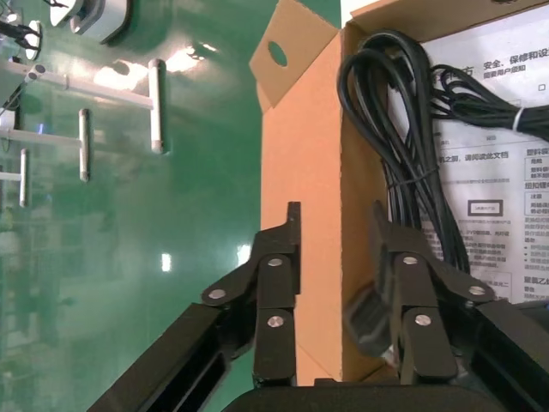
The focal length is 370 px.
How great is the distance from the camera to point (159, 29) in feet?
6.561

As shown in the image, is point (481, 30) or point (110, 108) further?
point (110, 108)

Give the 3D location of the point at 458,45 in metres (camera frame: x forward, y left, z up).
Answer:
(0.241, -0.124, 0.108)

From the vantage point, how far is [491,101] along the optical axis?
0.223 metres

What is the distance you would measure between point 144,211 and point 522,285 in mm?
1958

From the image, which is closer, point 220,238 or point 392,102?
point 392,102

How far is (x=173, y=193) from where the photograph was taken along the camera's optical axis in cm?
184.8

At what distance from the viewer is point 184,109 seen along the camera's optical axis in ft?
6.002

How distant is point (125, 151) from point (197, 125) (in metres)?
0.603

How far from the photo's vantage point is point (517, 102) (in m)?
0.216

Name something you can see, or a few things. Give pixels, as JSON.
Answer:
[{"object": "coiled power cord", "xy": [386, 128]}, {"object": "box wall", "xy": [315, 172]}]

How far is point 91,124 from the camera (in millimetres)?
2418

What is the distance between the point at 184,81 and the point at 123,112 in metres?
0.540

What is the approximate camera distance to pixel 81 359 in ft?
7.631

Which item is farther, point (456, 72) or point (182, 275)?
point (182, 275)

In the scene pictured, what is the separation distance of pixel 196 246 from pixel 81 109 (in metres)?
1.398

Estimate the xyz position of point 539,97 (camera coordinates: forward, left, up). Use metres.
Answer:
(0.208, -0.159, 0.065)

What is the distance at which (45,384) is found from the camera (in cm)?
259.1
